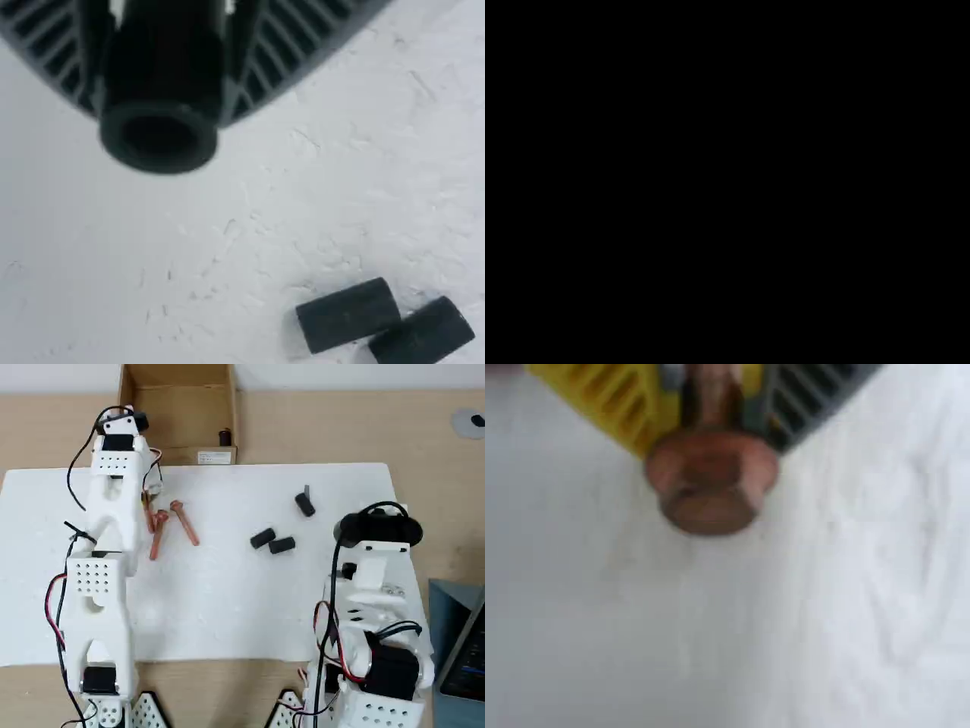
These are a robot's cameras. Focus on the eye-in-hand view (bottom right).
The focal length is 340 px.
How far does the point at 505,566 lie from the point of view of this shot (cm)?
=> 13 centimeters.
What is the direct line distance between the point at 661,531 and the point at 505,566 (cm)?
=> 6 centimeters.
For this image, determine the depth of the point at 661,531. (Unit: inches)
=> 5 inches.
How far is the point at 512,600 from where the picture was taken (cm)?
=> 13 centimeters.
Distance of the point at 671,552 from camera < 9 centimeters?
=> No.
